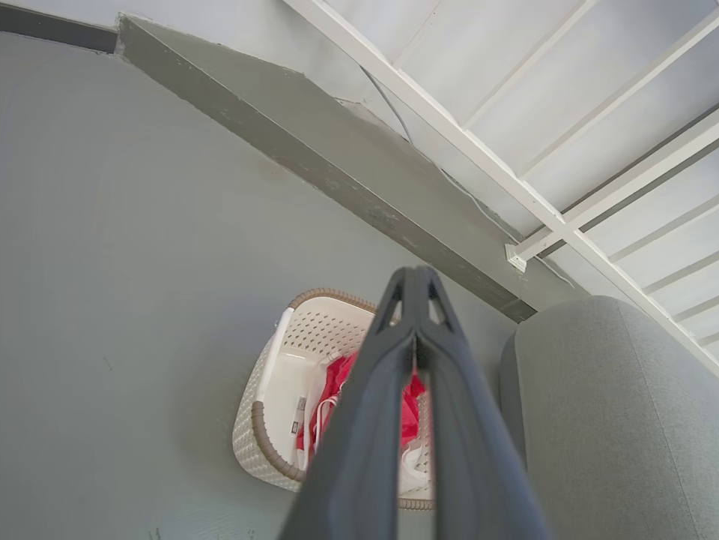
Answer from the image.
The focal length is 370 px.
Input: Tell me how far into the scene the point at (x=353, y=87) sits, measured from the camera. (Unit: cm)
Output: 93.9
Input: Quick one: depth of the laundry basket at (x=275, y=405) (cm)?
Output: 52.9
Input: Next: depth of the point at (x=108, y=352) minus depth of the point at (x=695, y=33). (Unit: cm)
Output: -13.7
